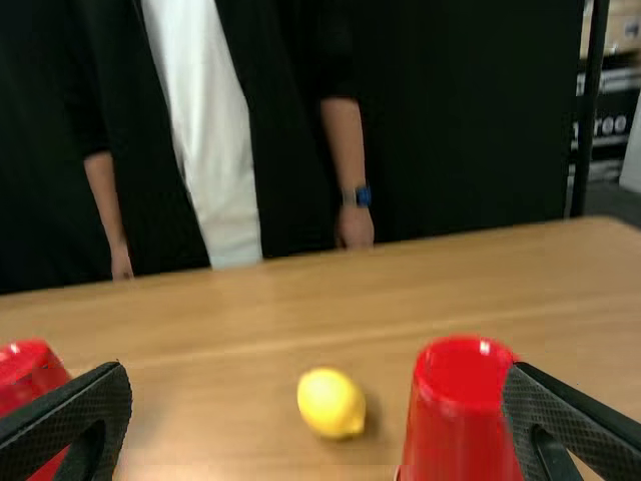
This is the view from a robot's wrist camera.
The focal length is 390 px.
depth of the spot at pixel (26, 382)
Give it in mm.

It's 285 millimetres away.

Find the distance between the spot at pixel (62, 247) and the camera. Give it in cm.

Estimated at 73.2 centimetres.

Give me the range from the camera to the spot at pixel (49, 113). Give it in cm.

Depth: 64.8 centimetres.

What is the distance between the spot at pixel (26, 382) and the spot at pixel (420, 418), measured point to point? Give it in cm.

Close to 28.1 centimetres.

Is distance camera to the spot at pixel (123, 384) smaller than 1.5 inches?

Nope.

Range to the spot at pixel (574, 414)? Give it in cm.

The depth is 6.8 centimetres.

